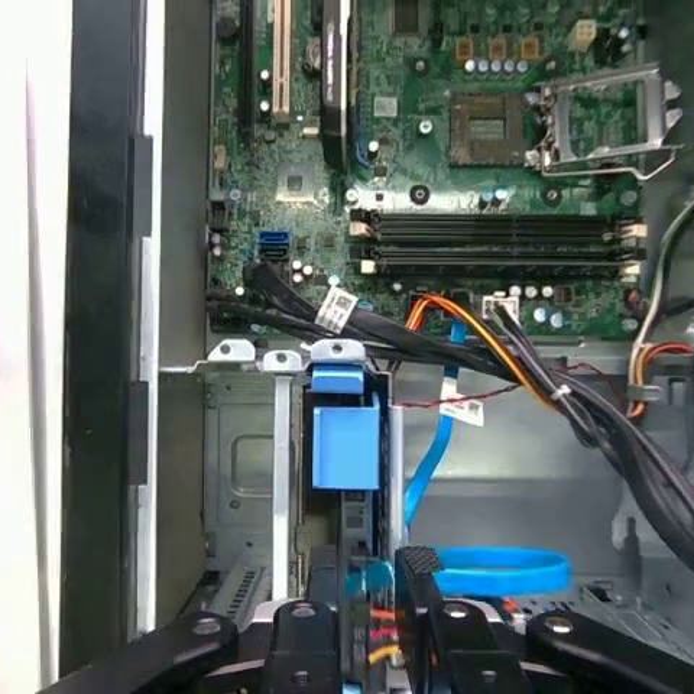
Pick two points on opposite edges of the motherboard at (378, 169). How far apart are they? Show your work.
True size ~ 23.2 cm
Edges: (211, 169), (635, 169)
Apparent size = 635 - 211 = 424 px
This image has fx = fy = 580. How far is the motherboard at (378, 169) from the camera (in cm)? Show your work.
Distance = focal length * true size / apparent size = 580 * 23.2 / 424 = 31.7 cm
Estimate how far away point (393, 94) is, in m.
0.327
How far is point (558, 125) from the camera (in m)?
0.319
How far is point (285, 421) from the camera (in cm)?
18.7
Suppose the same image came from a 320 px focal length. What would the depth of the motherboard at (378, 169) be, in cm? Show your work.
Distance = focal length * true size / apparent size = 320 * 23.2 / 424 = 17.5 cm
